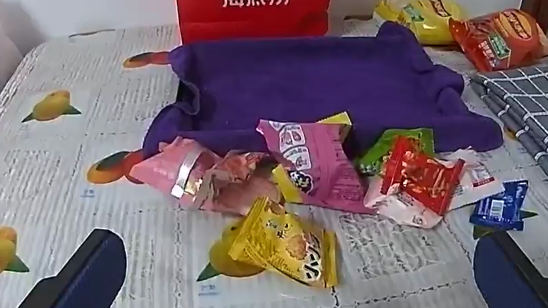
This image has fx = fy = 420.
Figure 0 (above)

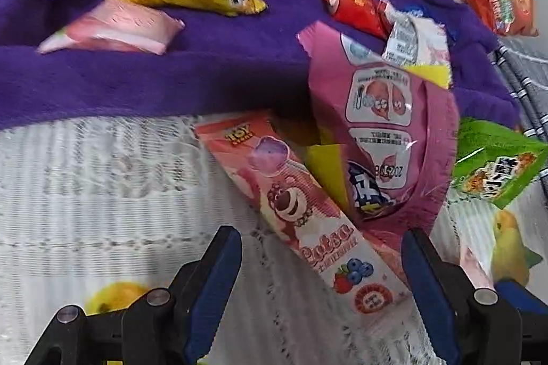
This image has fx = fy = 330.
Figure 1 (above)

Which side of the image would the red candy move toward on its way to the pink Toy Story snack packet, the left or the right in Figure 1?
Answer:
left
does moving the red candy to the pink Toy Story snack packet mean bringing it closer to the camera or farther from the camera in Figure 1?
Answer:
closer
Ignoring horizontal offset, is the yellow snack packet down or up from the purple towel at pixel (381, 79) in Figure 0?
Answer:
down
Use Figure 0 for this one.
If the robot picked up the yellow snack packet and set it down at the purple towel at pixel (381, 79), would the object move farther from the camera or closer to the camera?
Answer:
farther
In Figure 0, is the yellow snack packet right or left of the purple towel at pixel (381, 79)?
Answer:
left
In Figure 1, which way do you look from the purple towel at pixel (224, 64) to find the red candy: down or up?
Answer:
up
